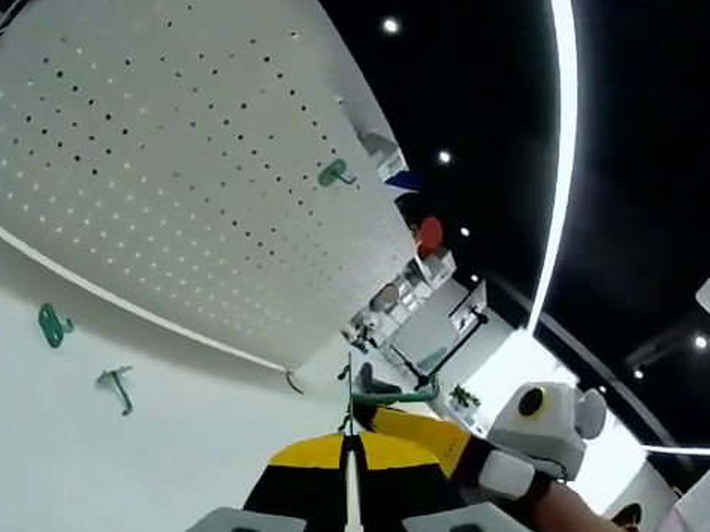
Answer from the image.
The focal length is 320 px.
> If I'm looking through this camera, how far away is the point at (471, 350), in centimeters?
Around 545.4cm.
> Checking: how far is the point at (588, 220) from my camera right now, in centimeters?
Around 250.3cm.
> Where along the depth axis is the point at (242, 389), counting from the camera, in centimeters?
Approximately 42.5cm.
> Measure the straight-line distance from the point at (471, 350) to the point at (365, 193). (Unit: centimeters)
About 567.8cm, straight-line.
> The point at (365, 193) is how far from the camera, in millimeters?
Close to 471mm.
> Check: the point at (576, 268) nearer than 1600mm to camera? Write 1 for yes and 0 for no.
0
